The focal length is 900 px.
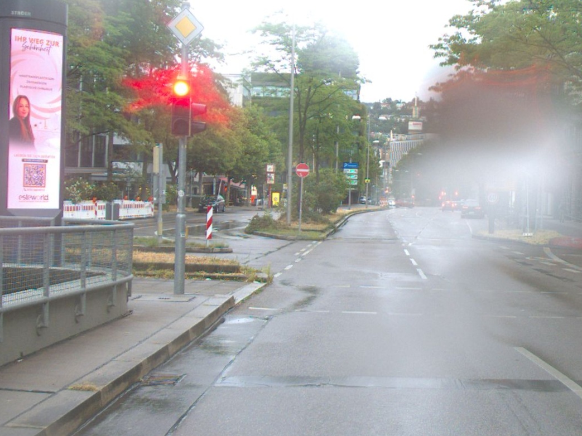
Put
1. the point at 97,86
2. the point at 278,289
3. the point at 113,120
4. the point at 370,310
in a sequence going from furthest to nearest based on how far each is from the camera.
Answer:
the point at 97,86
the point at 113,120
the point at 278,289
the point at 370,310

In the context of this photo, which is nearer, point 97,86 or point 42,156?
point 42,156

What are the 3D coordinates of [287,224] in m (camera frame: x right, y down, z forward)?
(-0.17, 0.32, 43.55)

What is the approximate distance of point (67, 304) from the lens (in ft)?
30.2

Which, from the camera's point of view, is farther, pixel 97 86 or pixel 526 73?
pixel 97 86

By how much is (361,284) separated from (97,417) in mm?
11338

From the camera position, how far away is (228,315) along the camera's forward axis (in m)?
12.6

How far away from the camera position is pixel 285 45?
49820 mm

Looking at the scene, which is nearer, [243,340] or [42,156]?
[243,340]

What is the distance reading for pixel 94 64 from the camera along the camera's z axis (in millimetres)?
52832

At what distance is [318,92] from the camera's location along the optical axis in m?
53.1

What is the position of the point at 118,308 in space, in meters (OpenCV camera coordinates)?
(-1.99, 1.01, 10.79)

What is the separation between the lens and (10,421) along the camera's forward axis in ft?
20.0

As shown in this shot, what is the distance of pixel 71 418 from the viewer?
20.7 ft

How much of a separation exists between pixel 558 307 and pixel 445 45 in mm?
33856

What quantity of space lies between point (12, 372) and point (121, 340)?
1845mm

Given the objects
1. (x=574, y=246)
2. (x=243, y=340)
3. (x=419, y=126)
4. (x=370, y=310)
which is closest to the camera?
(x=243, y=340)

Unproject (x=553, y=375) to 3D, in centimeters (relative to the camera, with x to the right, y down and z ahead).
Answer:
(246, 142, 828)

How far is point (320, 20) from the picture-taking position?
47410mm

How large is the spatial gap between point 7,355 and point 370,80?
42.6 m

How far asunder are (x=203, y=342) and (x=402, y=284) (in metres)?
7.76

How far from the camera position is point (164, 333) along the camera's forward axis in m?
9.97

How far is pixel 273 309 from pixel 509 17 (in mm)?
21104
